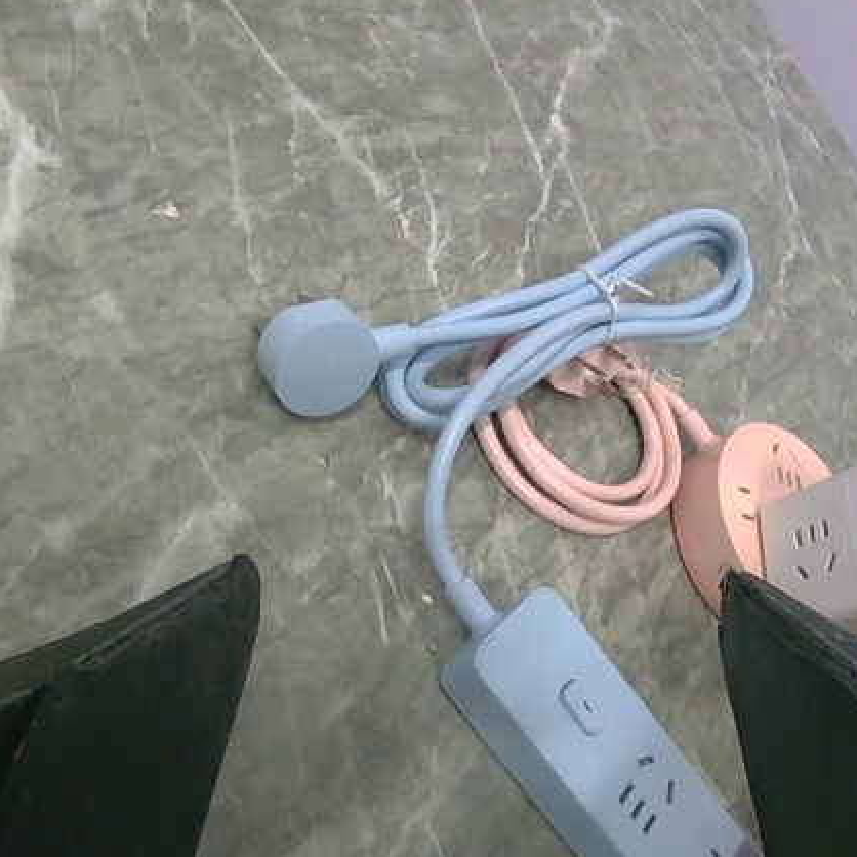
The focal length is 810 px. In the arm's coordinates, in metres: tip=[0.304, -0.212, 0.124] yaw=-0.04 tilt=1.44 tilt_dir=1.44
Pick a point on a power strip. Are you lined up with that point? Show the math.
Power strip: at (536, 687)
Where the gripper would land, going straight down: (283, 710)
Error right in the picture ~ 0.070 m
Error up in the picture ~ 0.012 m
Picture right, in the arm's axes = (cos(yaw), sin(yaw)) = (cos(-0.04), sin(-0.04)) = (0.999, -0.040)
Picture up, in the arm's axes = (-sin(yaw), cos(yaw)) = (0.040, 0.999)
Move = error right * picture right + error up * picture up = 0.070 * (0.999, -0.040) + 0.012 * (0.040, 0.999) = (0.070, 0.009) m
Goal = tip + move = (0.304, -0.212) + (0.070, 0.009) = (0.374, -0.203) m
Length of the move = sqrt(0.070**2 + 0.009**2) = 0.071 m
Lined up (within 0.02 m)? 0.071 >= 0.02, so no
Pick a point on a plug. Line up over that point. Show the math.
Plug: at (759, 464)
Where the gripper would land, going straight down: (283, 710)
Error right in the picture ~ 0.188 m
Error up in the picture ~ 0.132 m
Picture right, in the arm's axes = (cos(yaw), sin(yaw)) = (cos(-0.04), sin(-0.04)) = (0.999, -0.040)
Picture up, in the arm's axes = (-sin(yaw), cos(yaw)) = (0.040, 0.999)
Move = error right * picture right + error up * picture up = 0.188 * (0.999, -0.040) + 0.132 * (0.040, 0.999) = (0.193, 0.124) m
Goal = tip + move = (0.304, -0.212) + (0.193, 0.124) = (0.497, -0.088) m
Length of the move = sqrt(0.193**2 + 0.124**2) = 0.229 m
Lined up to begin with (within 0.02 m)? 0.229 >= 0.02, so no
